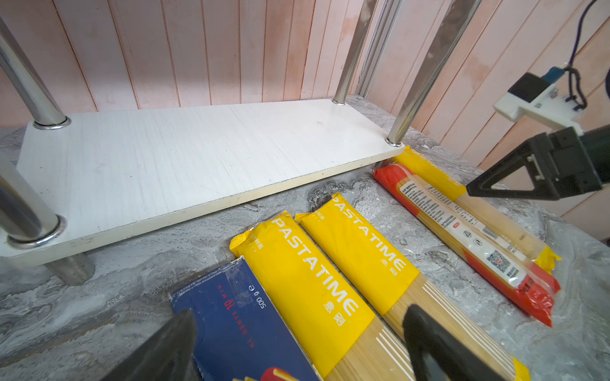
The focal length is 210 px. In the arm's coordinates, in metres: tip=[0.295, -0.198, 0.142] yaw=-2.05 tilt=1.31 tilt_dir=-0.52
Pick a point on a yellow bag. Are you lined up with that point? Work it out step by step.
Yellow bag: at (307, 290)
Going straight down, the gripper lands at: (276, 371)
Error right in the image ≈ 0.027 m
Error up in the image ≈ 0.063 m
Image right, in the arm's axes = (cos(yaw), sin(yaw)) = (cos(-2.05), sin(-2.05)) = (-0.461, -0.887)
Image up, in the arm's axes = (-sin(yaw), cos(yaw)) = (0.887, -0.461)
Move = error right × image right + error up × image up = 0.027 × (-0.461, -0.887) + 0.063 × (0.887, -0.461) = (0.043, -0.053) m
Goal = tip + move = (0.295, -0.198) + (0.043, -0.053) = (0.338, -0.251) m
Length of the move = √(0.043² + (-0.053)²) = 0.068 m
Lined up (within 0.02 m)? 0.068 ≥ 0.02, so no
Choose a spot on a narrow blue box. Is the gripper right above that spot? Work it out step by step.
Narrow blue box: at (231, 317)
Going straight down, the gripper lands at: (276, 371)
Error right in the image ≈ -0.039 m
Error up in the image ≈ 0.032 m
Image right, in the arm's axes = (cos(yaw), sin(yaw)) = (cos(-2.05), sin(-2.05)) = (-0.461, -0.887)
Image up, in the arm's axes = (-sin(yaw), cos(yaw)) = (0.887, -0.461)
Move = error right × image right + error up × image up = -0.039 × (-0.461, -0.887) + 0.032 × (0.887, -0.461) = (0.046, 0.020) m
Goal = tip + move = (0.295, -0.198) + (0.046, 0.020) = (0.341, -0.178) m
Length of the move = √(0.046² + 0.020²) = 0.050 m
Lined up (within 0.02 m)? 0.050 ≥ 0.02, so no
